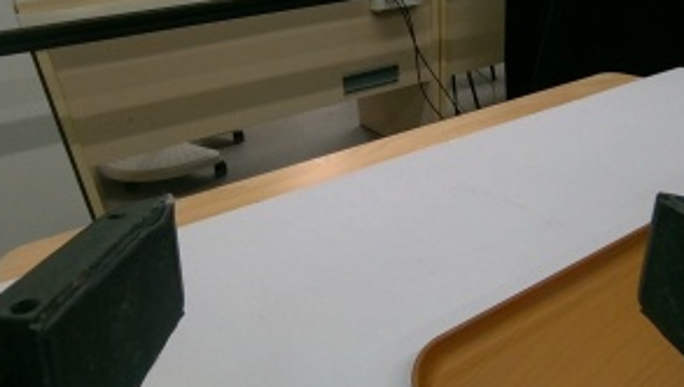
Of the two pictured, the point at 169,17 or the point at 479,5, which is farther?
the point at 479,5

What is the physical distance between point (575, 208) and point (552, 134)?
151mm

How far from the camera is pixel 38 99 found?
117.9cm

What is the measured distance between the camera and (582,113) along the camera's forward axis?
1.777 feet

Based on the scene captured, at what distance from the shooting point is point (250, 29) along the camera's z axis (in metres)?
1.374

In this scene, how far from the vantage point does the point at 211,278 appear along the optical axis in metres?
0.338

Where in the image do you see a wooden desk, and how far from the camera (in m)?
[246,47], 1.391 m

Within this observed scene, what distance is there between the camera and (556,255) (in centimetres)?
32.2

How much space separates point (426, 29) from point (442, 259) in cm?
141.6

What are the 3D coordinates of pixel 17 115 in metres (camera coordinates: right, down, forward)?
(-0.741, -0.180, 1.170)

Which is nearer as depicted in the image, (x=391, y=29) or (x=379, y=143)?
(x=379, y=143)

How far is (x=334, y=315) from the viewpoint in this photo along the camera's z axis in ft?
0.963

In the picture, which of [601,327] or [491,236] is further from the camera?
[491,236]

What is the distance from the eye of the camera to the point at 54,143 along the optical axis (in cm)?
122.8

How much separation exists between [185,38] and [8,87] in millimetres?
415

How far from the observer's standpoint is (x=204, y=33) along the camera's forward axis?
132.4cm

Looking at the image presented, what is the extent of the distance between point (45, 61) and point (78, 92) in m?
0.095

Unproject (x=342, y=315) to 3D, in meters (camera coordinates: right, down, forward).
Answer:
(0.000, 0.070, 0.293)
